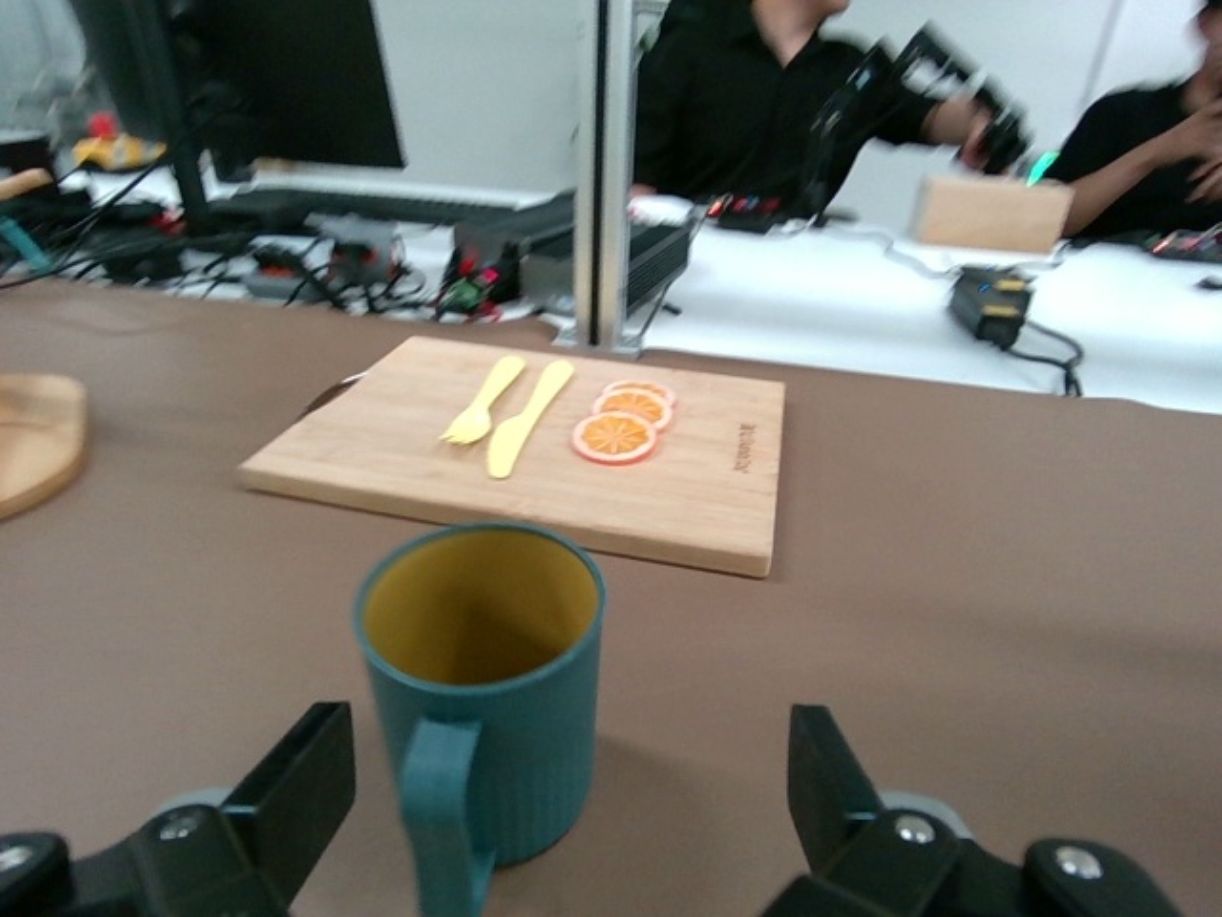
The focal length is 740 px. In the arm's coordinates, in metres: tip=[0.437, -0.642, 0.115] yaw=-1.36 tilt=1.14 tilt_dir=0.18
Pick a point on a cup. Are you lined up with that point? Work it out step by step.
Cup: at (478, 621)
Where the gripper would land if lowered straight down: below the image
Error right in the image ~ -0.040 m
Error up in the image ~ 0.108 m
Image right, in the arm's axes = (cos(yaw), sin(yaw)) = (cos(-1.36), sin(-1.36)) = (0.209, -0.978)
Image up, in the arm's axes = (-sin(yaw), cos(yaw)) = (0.978, 0.209)
Move = error right * image right + error up * image up = -0.040 * (0.209, -0.978) + 0.108 * (0.978, 0.209) = (0.097, 0.062) m
Target = tip + move = (0.437, -0.642) + (0.097, 0.062) = (0.534, -0.580) m
Distance to move = sqrt(0.097**2 + 0.062**2) = 0.115 m
Lined up (within 0.02 m)? 0.115 >= 0.02, so no
